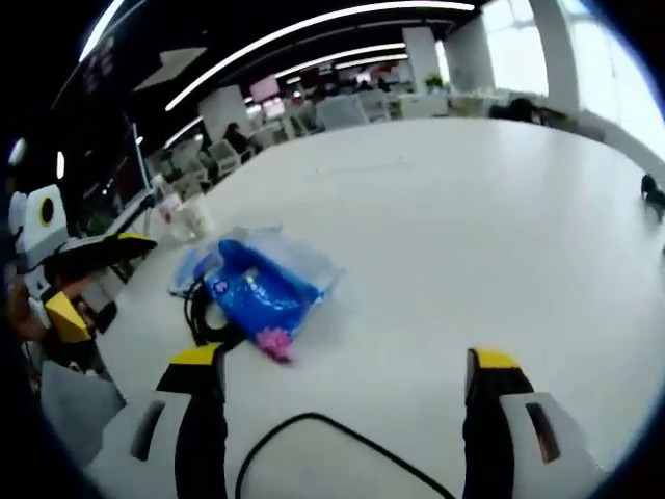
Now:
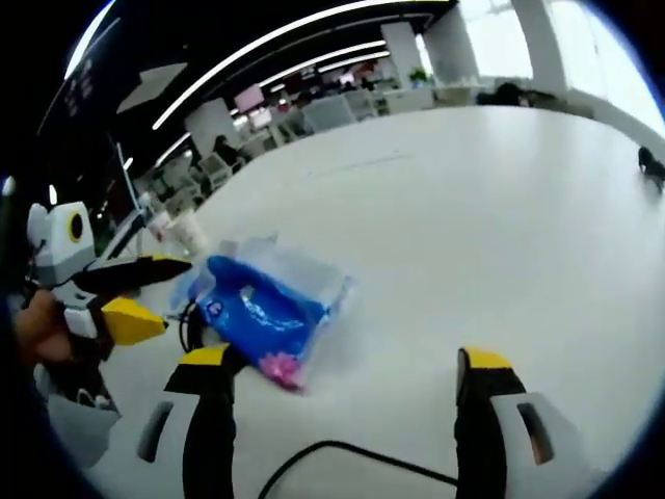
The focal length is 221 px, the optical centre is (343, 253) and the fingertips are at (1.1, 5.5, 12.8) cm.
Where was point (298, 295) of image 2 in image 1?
[297, 279]
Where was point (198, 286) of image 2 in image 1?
[207, 266]
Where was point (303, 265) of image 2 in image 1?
[304, 254]
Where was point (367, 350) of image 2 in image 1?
[352, 332]
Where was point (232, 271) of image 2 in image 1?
[240, 255]
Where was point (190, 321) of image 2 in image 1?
[195, 299]
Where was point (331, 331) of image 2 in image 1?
[323, 311]
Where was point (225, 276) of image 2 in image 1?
[234, 258]
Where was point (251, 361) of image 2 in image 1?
[250, 335]
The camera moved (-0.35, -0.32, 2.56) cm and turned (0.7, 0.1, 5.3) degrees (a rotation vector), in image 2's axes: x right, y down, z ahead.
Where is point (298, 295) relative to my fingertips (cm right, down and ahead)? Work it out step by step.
In image 1: (297, 279)
Lens distortion: small
Without the rotation = (297, 279) rotated by (-0.7, -0.1, -5.3) degrees = (299, 286)
Disparity in y = 286 − 295 = -9 px, too small to triangulate
Depth ≈ 15.9 cm
Right of the camera ≈ -3.3 cm
Down from the camera ≈ 3.2 cm
Offset = (right, down, depth) − fingertips = (-3.3, 3.2, 15.9) − (1.1, 5.5, 12.8) = (-4.4, -2.3, 3.1) cm
Between the fingers? no
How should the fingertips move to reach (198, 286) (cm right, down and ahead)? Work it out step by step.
In image 1: (207, 266)
Lens distortion: noticeable, but triangulation still works here
Without the rotation = (207, 266) rotated by (-0.7, -0.1, -5.3) degrees = (208, 281)
Disparity in x = 208 − 198 = 10 px
Pixels from centre = 208 − 343 = -135 px
Depth = (focal length × move right − pixels from centre × move ahead) ÷ disparity = (221 × (-0.35) − (-135) × 2.56) ÷ 10 = (-77.35 − (-345.6)) ÷ 10 = 268.25 ÷ 10 = 26.8 cm
Right of the camera ≈ -20.9 cm
Down from the camera ≈ 4.9 cm
Offset = (right, down, depth) − fingertips = (-20.9, 4.9, 26.8) − (1.1, 5.5, 12.8) = (-22.0, -0.6, 14.0) cm
Between the fingers? no
